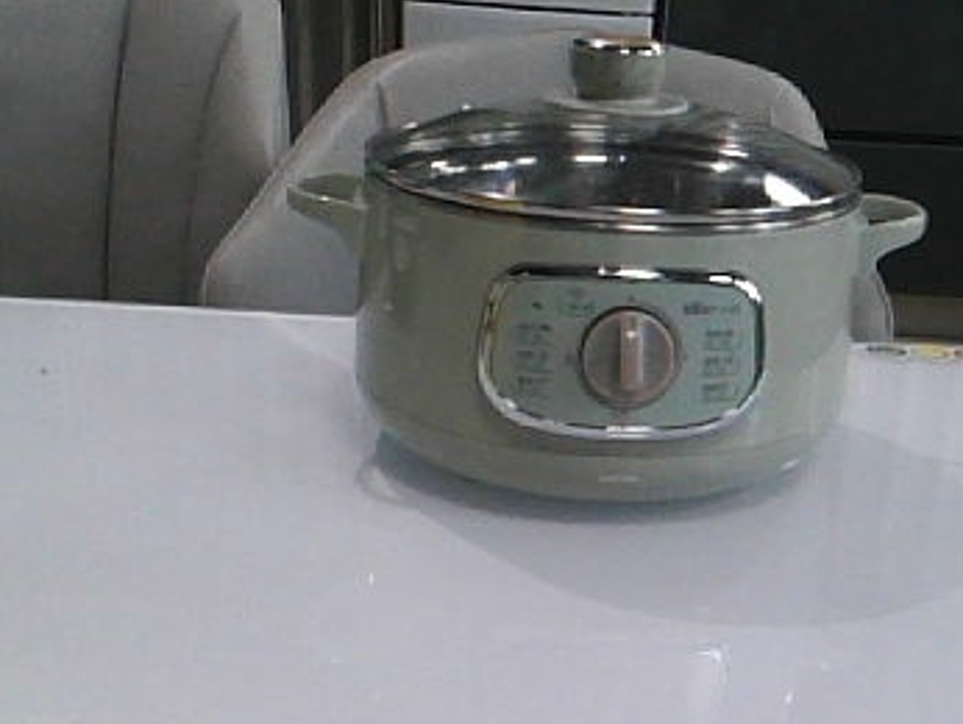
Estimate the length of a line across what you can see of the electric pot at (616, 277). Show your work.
Real size ≈ 25.6 cm
Edges: (371, 402), (856, 170)
Apparent size = √((856 - 371)² + (402 - 170)²) = 538 px
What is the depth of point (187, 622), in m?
0.521
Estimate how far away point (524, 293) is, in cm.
56.5
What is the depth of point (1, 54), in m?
1.494
